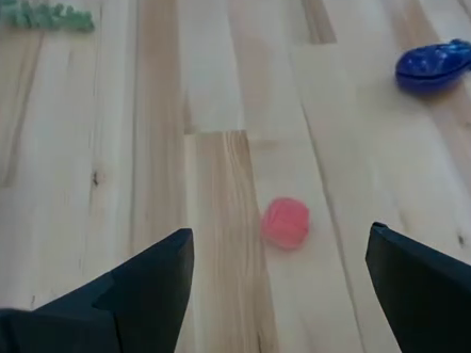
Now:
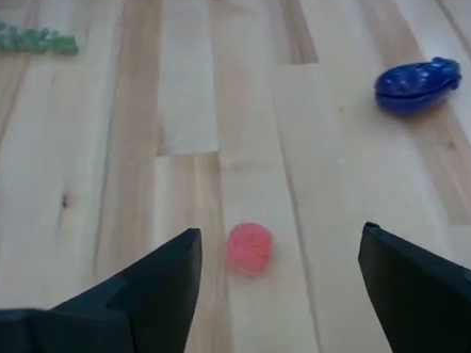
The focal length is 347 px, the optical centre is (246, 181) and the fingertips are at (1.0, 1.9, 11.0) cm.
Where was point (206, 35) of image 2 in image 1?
[223, 14]
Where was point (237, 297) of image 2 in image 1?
[274, 269]
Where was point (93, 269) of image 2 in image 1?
[129, 246]
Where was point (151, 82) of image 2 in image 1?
[172, 61]
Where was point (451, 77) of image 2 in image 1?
[467, 58]
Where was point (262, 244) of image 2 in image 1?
[299, 217]
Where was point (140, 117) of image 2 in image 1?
[164, 96]
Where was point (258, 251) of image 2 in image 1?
[296, 223]
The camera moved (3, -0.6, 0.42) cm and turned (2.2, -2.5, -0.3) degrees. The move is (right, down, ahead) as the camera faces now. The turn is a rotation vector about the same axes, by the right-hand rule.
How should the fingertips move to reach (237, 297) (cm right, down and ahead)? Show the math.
In image 1: (274, 269)
Lens distortion: small
With the camera's turn undone = (274, 269) rotated by (-2.2, 2.5, 0.3) degrees = (289, 284)
Shift in x = 289 - 237 = 52 px
Pixels from centre = 289 - 246 = 43 px
Depth = (focal length * move right - pixels from centre * move ahead) / shift = (347 * 3 - 43 * 0.42) / 52 = (1041 - 18.06) / 52 = 1022.94 / 52 = 19.7 cm
Right of the camera = (x - centre x) * depth / focal length = (237 - 246) * 19.7 / 347 = -0.5 cm
Down from the camera = (y - centre y) * depth / focal length = (297 - 181) * 19.7 / 347 = 6.6 cm
From the fingertips = (right, down, depth) - fingertips = (-0.5, 6.6, 19.7) - (1.0, 1.9, 11.0) = (-1.5, 4.7, 8.7) cm
Would closing now pinch that exact spot? no
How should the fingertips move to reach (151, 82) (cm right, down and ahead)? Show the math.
In image 1: (172, 61)
Lens distortion: small
With the camera's turn undone = (172, 61) rotated by (-2.2, 2.5, 0.3) degrees = (189, 76)
Shift in x = 189 - 151 = 38 px
Pixels from centre = 189 - 246 = -57 px
Depth = (focal length * move right - pixels from centre * move ahead) / shift = (347 * 3 - (-57) * 0.42) / 38 = (1041 - (-23.94)) / 38 = 1064.94 / 38 = 28.0 cm
Right of the camera = (x - centre x) * depth / focal length = (151 - 246) * 28.0 / 347 = -7.7 cm
Down from the camera = (y - centre y) * depth / focal length = (82 - 181) * 28.0 / 347 = -8.0 cm
From the fingertips = (right, down, depth) - fingertips = (-7.7, -8.0, 28.0) - (1.0, 1.9, 11.0) = (-8.7, -9.9, 17.0) cm
Would closing now pinch that exact spot? no
